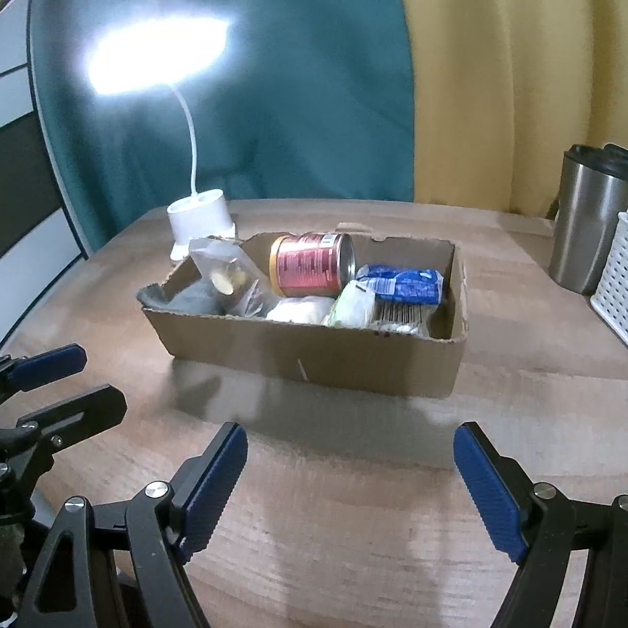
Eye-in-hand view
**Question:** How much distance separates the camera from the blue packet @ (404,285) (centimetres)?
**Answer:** Roughly 23.8 centimetres.

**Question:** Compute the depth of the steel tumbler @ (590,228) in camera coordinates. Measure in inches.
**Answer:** Around 9.8 inches.

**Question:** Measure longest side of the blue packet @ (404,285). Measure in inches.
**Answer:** around 2.6 inches

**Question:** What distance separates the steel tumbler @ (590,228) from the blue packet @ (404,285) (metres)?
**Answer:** Straight line: 0.225 metres.

